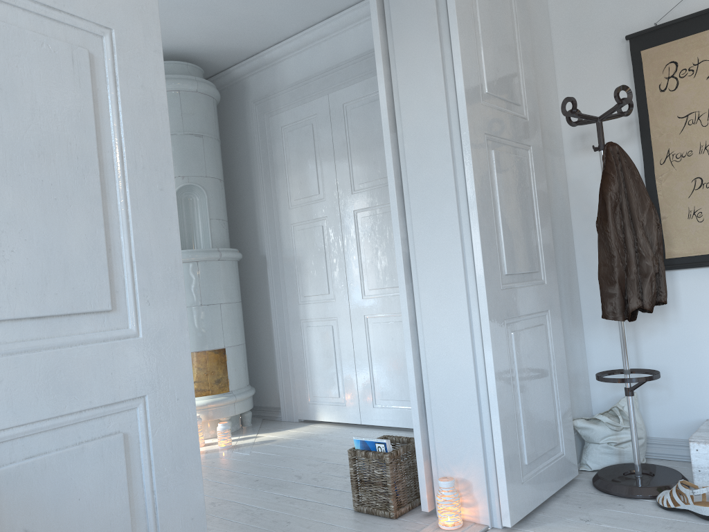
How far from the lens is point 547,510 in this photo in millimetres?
2418

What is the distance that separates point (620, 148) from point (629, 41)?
0.72 m

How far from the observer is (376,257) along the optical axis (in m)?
4.08

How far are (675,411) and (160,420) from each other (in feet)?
8.44

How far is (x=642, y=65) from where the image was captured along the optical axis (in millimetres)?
2891

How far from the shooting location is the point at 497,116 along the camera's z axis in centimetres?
246

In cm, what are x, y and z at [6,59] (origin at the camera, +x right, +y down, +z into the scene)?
(-58, -36, 102)

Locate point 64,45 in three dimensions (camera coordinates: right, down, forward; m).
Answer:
(-0.52, -0.42, 1.11)

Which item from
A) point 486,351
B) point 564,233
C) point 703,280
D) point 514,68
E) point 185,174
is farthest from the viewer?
point 185,174

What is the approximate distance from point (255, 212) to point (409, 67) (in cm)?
271

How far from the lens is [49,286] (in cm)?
104

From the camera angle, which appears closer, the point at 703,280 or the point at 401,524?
the point at 401,524

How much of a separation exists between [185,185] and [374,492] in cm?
274

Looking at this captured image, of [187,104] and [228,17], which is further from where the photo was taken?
[187,104]

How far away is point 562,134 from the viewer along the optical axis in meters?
3.19

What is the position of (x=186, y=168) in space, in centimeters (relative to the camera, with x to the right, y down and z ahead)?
(-120, -77, 438)

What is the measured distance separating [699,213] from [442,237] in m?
1.29

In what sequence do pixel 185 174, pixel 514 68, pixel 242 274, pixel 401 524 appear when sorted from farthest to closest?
pixel 242 274, pixel 185 174, pixel 514 68, pixel 401 524

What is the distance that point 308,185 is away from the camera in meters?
4.46

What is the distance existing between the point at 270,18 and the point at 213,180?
47.1 inches

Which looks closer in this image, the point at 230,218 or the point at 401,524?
the point at 401,524

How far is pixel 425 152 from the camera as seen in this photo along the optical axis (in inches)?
94.8

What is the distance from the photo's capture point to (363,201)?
4.13m
